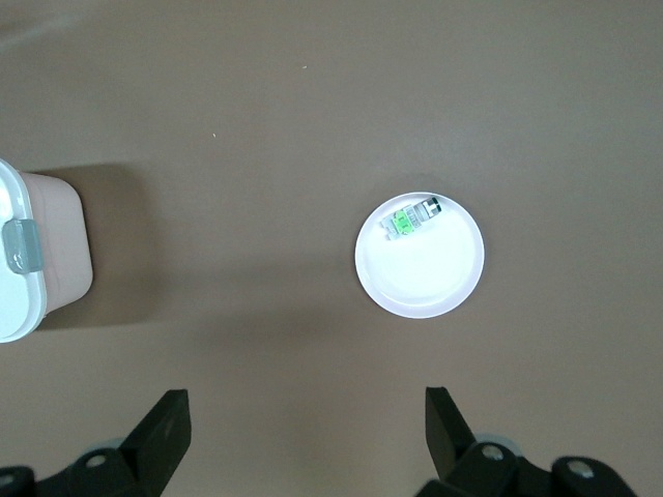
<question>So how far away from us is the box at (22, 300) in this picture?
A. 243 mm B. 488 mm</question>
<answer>B.</answer>
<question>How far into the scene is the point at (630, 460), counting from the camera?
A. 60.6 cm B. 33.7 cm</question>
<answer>A.</answer>
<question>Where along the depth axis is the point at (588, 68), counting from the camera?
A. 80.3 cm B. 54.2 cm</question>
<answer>B.</answer>
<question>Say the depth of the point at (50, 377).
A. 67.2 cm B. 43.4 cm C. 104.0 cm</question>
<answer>A.</answer>
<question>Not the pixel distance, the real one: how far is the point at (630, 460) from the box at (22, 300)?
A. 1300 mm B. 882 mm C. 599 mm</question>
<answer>B.</answer>
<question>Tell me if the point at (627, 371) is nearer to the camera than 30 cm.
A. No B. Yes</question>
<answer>A.</answer>
